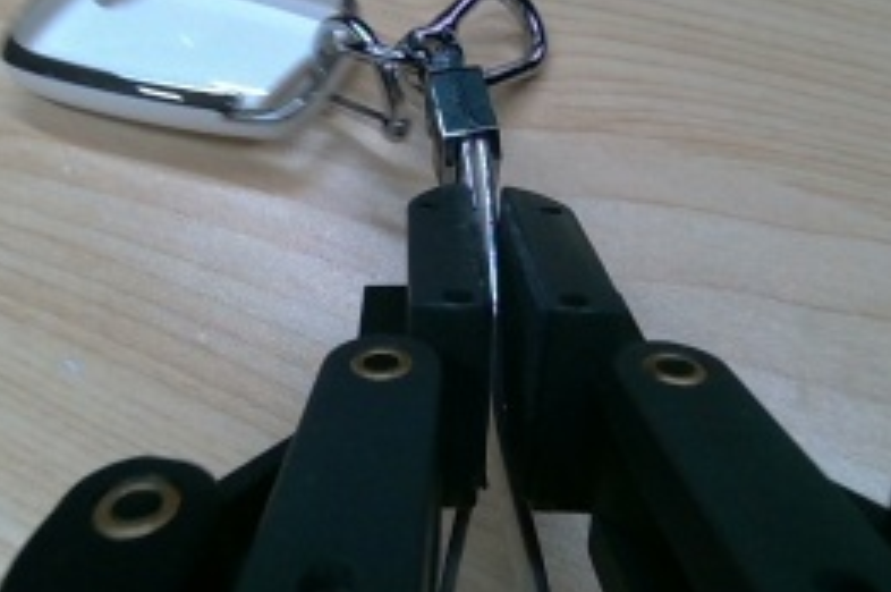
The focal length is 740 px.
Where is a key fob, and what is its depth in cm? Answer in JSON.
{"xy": [168, 32], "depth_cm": 15.1}
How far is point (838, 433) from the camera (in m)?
0.119
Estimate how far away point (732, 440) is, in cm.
6.1
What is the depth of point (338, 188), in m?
0.144
